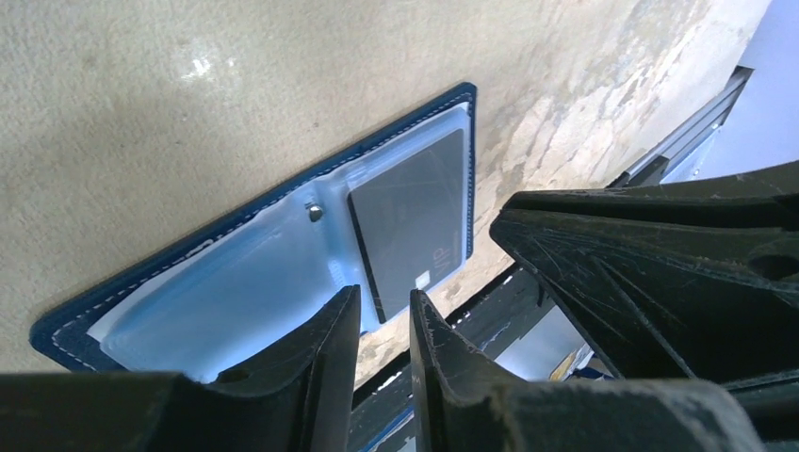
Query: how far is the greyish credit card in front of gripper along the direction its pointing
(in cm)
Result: 3.8
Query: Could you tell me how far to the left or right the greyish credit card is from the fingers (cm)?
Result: right: 1.0
